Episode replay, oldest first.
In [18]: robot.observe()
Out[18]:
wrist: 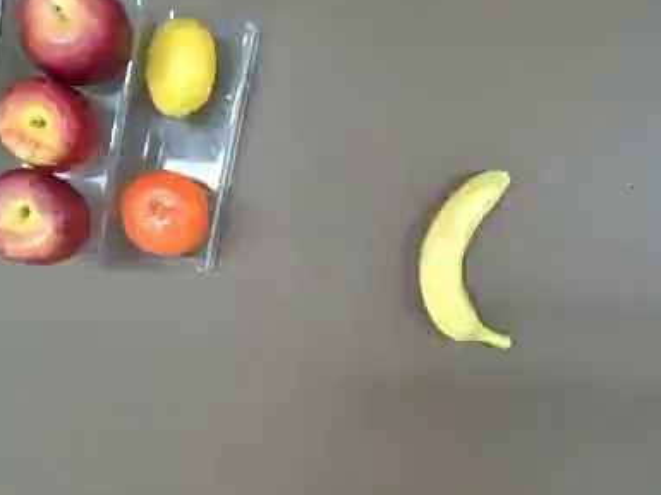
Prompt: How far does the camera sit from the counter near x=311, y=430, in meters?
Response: 0.655

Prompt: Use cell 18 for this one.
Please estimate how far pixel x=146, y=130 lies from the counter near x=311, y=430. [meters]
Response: 0.327

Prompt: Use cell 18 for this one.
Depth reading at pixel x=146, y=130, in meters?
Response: 0.620

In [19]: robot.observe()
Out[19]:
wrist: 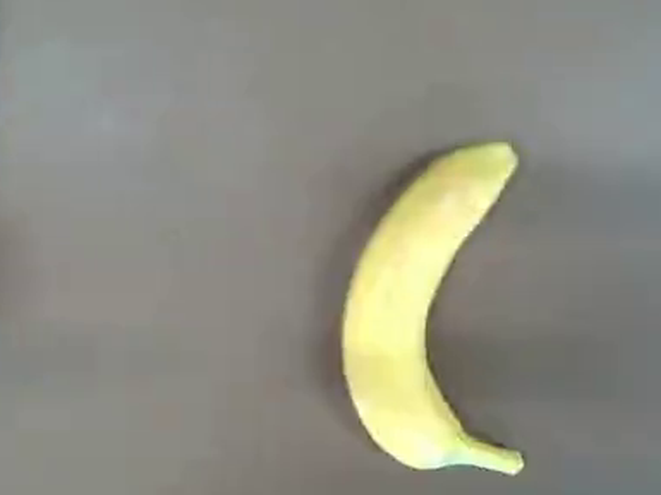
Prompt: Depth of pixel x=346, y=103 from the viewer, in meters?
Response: 0.320

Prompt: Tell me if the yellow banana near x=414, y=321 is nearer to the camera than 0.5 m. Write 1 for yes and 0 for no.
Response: 1

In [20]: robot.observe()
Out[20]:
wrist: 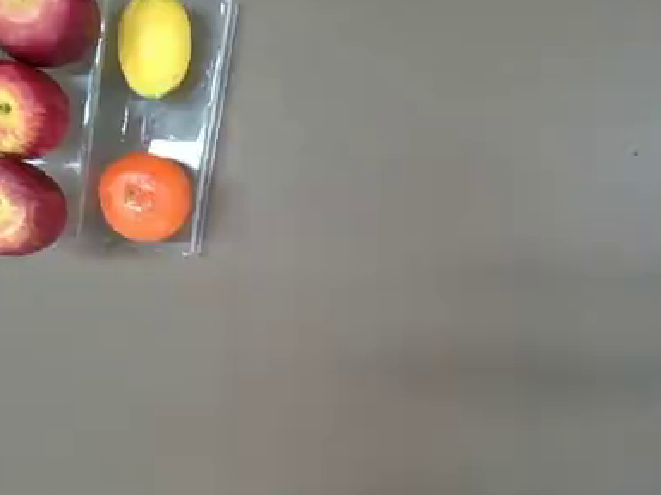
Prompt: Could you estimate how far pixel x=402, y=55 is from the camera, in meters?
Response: 0.619

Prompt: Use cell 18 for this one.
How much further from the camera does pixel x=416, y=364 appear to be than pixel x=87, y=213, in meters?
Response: 0.099

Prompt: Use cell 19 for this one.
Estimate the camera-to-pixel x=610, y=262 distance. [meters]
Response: 0.329

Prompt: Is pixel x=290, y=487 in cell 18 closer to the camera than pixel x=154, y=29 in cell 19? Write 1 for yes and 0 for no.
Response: 0

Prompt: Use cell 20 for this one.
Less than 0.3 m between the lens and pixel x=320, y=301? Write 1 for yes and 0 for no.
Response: 0

